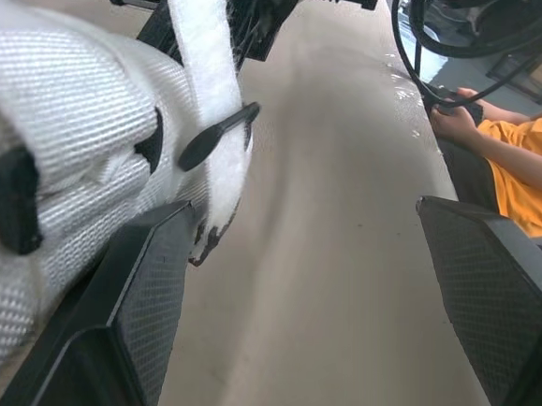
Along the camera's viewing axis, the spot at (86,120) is 63 mm out.
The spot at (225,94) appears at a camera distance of 99 mm.
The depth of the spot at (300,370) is 125 mm.
